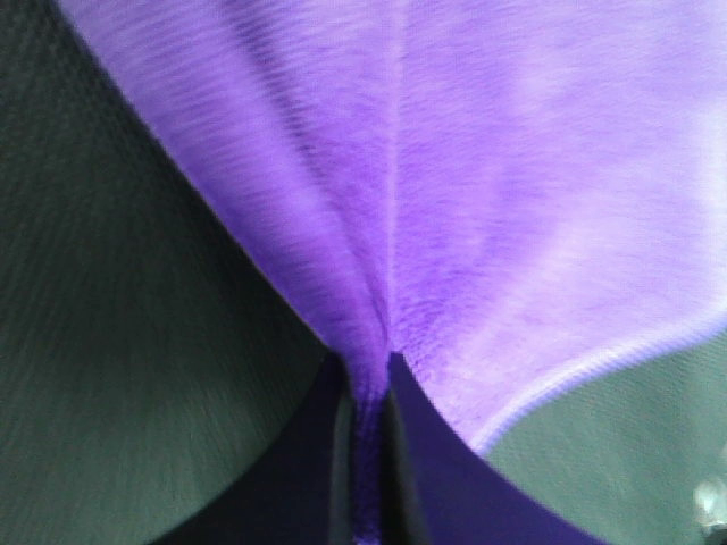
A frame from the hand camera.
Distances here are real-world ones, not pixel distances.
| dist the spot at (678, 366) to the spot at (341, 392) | 5.5 in. |
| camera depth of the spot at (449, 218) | 5.1 in. |
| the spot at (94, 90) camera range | 3.8 in. |
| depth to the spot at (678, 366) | 7.3 in. |
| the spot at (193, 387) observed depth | 4.7 in. |
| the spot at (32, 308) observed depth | 4.0 in. |
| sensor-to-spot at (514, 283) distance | 5.7 in. |
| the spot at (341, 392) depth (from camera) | 3.8 in. |
